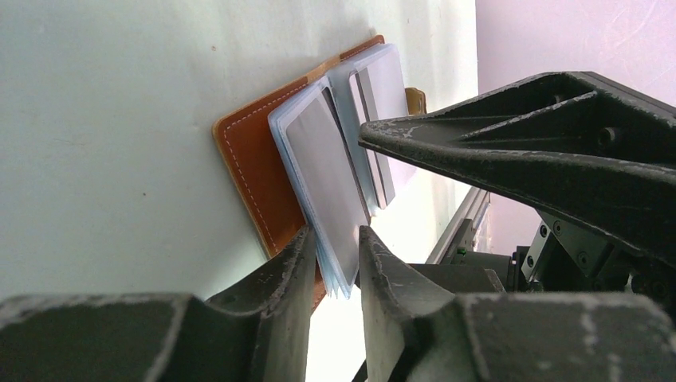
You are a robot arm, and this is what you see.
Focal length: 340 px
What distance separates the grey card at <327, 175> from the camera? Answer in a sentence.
Measured from the camera, the grey card at <327, 175> is 164 mm away.
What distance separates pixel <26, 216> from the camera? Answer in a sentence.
Measured from the camera, pixel <26, 216> is 79 mm away.
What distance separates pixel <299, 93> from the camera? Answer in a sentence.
Measured from the camera, pixel <299, 93> is 154 mm away.
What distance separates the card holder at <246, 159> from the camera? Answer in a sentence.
Measured from the camera, the card holder at <246, 159> is 133 mm away.
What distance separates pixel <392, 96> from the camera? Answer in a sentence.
Measured from the camera, pixel <392, 96> is 213 mm away.
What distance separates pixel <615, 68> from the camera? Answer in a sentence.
Measured from the camera, pixel <615, 68> is 511 mm away.
